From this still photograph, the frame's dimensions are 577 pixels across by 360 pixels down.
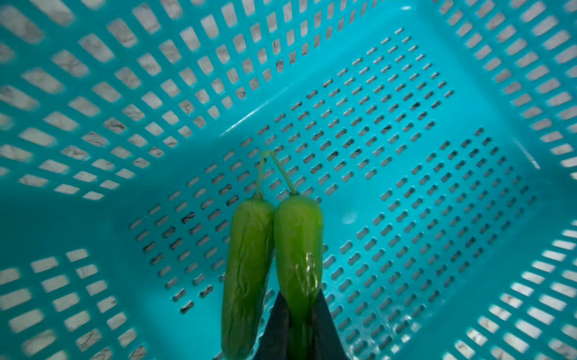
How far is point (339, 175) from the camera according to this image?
5.77 inches

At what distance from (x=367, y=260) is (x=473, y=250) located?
80 mm

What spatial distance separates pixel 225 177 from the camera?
143 millimetres

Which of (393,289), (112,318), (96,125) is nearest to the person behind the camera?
(96,125)

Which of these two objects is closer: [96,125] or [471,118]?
[96,125]

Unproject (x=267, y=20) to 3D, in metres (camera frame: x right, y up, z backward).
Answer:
(-0.014, 0.080, -0.106)

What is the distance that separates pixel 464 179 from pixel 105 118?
0.226 m

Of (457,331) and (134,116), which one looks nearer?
(134,116)

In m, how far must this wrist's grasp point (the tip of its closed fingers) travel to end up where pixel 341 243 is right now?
0.058

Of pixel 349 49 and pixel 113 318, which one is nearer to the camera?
pixel 113 318

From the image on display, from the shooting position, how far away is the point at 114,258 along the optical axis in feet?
0.421

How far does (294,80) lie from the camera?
14.7 centimetres

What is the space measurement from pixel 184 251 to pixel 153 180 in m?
0.049

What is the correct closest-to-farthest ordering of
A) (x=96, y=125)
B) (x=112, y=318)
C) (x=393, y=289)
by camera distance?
(x=96, y=125)
(x=112, y=318)
(x=393, y=289)

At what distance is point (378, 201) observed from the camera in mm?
145

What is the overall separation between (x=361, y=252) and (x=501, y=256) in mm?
102

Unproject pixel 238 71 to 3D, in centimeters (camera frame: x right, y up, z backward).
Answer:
(-3.2, 6.1, -11.8)

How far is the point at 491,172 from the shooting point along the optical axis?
15.3 centimetres

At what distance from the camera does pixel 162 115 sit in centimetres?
11.0

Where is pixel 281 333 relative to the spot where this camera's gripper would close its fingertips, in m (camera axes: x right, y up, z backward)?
(-0.004, 0.003, 0.028)

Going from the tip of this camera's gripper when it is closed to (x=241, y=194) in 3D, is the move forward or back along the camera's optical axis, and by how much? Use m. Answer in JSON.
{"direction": "forward", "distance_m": 0.047}

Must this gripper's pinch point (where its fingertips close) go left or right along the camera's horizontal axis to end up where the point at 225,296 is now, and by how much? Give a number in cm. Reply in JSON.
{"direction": "left", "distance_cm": 3.3}

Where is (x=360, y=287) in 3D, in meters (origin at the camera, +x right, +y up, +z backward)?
(0.046, -0.068, -0.139)

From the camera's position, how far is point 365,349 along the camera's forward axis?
0.446 feet

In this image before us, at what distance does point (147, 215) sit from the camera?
137mm

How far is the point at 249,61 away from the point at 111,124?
8.2cm

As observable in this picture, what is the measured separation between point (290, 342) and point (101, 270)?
12.5 centimetres
